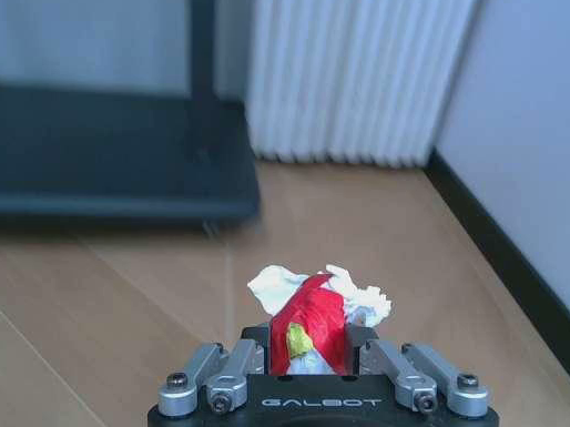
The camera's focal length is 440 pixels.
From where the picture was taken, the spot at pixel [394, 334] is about 58.1 centimeters away.
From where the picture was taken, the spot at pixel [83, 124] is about 78.3 centimeters away.
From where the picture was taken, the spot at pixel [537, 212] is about 65.0 centimeters away.
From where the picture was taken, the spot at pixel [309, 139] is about 87.8 centimeters away.
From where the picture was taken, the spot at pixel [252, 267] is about 64.6 centimeters away.
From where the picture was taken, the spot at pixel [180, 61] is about 92.0 centimeters away.
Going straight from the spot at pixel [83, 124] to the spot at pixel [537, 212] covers 76.7 centimeters.
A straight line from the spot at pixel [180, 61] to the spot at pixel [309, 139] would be 31.9 centimeters long.
